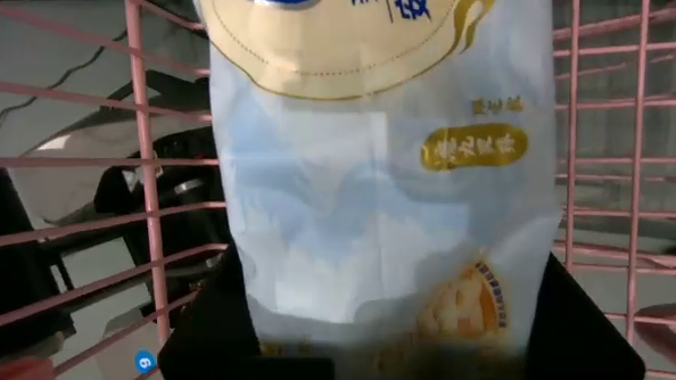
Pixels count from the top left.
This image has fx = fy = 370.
As far as I can tell, the surface at (613,150) is 612 mm from the camera.
The camera is separated from the surface at (165,149) by 691 mm.
The distance from the camera to the surface at (81,139) is 719 mm.
Measured from the camera, the closer of the surface at (89,132) and the surface at (87,15) is the surface at (89,132).
Depth-wise, of the surface at (48,65) and the surface at (612,294), the nearer is the surface at (612,294).
Going straight from the surface at (87,15) to the surface at (612,294) covers 1395 mm.
